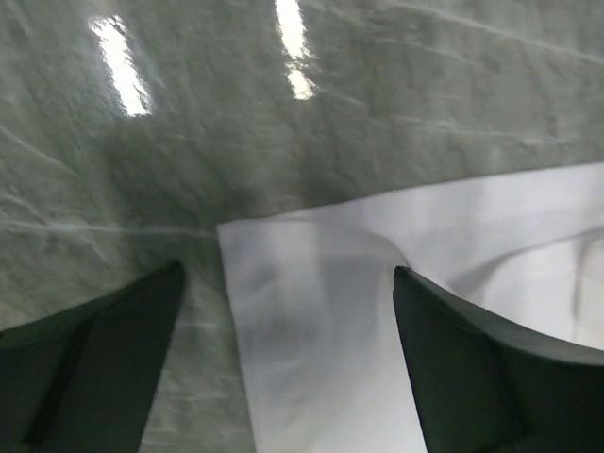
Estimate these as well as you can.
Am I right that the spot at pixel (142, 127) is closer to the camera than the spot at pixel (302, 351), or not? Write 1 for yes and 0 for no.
1
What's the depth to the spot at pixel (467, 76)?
14.2 centimetres
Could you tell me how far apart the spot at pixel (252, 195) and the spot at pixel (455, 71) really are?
9.2 centimetres
